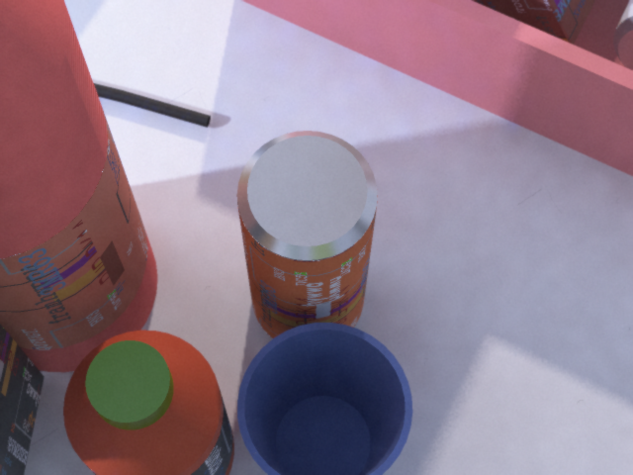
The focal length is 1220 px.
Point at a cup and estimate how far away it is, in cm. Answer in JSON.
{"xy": [324, 403], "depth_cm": 56.1}
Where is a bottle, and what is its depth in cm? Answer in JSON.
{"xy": [147, 409], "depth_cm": 43.2}
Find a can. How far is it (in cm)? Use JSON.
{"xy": [307, 230], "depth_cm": 45.2}
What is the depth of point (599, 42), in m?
0.629
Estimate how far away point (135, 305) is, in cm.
55.0
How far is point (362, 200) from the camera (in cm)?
45.6
